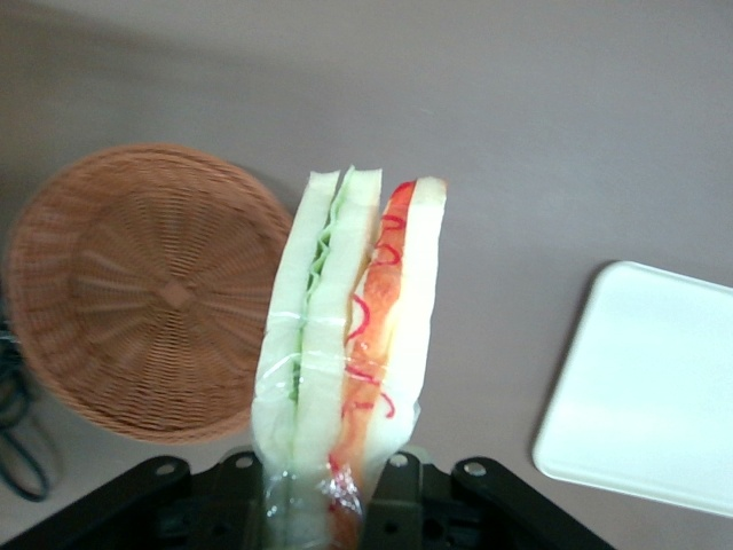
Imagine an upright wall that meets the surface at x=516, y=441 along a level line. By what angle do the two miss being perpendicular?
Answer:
0 degrees
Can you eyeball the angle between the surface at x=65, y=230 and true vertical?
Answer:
31 degrees
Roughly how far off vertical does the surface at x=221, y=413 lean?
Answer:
36 degrees
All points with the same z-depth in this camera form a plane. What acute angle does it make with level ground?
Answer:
11 degrees
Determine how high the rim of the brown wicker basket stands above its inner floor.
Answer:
1.8 inches
